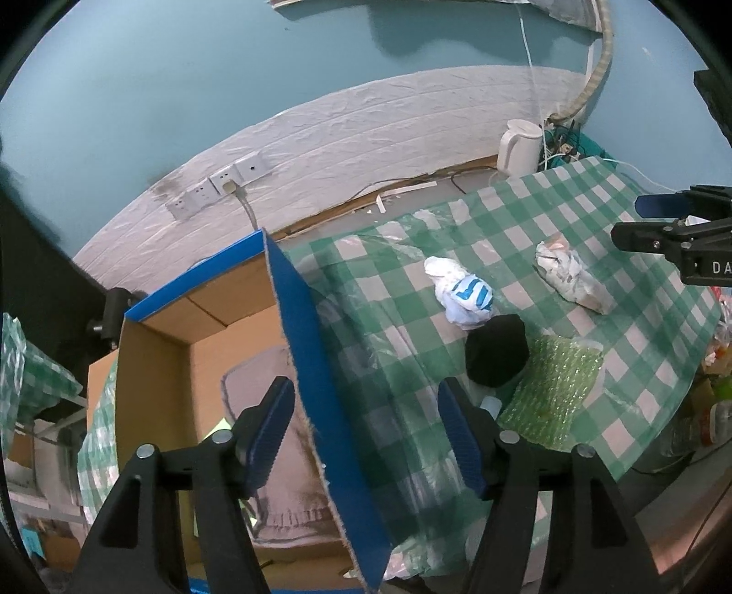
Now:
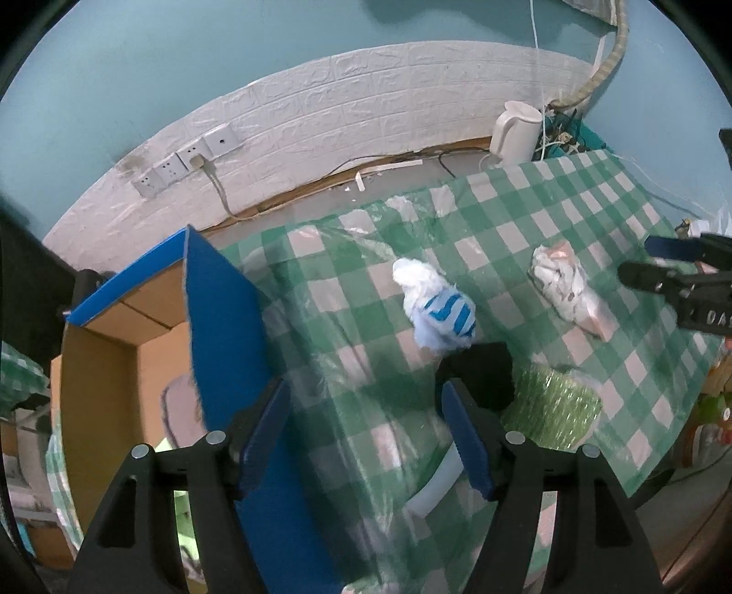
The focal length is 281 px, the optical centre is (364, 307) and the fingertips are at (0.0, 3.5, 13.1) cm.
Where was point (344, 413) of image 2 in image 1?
[392, 379]
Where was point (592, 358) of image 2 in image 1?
[595, 331]
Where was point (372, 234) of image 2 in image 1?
[405, 240]
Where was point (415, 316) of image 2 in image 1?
[445, 298]
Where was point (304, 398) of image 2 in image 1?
[357, 369]
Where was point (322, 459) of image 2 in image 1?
[375, 420]
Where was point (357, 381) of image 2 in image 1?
[402, 353]
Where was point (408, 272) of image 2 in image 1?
[437, 265]
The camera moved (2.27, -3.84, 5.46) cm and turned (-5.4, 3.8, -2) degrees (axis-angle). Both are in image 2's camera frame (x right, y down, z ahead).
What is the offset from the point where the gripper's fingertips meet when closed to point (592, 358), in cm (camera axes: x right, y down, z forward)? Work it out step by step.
In image 1: (595, 331)
Lens distortion: too large to triangulate
Depth by eye: about 21.2 cm
Right of the camera: about 23.2 cm
Down from the camera: about 5.2 cm
Offset = (right, down, depth) - fingertips = (23.2, 5.2, 21.2) - (0.0, 3.5, 13.1) = (23.2, 1.7, 8.1) cm
Would closing now pinch that exact spot? no
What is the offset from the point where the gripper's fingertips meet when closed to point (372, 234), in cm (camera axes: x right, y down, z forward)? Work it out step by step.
In image 1: (405, 240)
Lens distortion: small
Corrected for the turn = (405, 240) rotated by (5.4, -3.8, 2) degrees = (390, 213)
Disparity in y = 213 - 234 = -21 px
Pixels from centre = 213 - 307 = -94 px
Depth = (focal length * move down - pixels from centre * move ahead) / disparity = (281 * (-3.84) - (-94) * 5.46) / (-21) = (-1079.04 - (-513.24)) / (-21) = -565.8 / (-21) = 26.9 cm
Right of the camera: about 0.8 cm
Down from the camera: about -7.2 cm
Offset = (right, down, depth) - fingertips = (0.8, -7.2, 26.9) - (0.0, 3.5, 13.1) = (0.8, -10.7, 13.8) cm
Would closing now pinch that exact spot? no
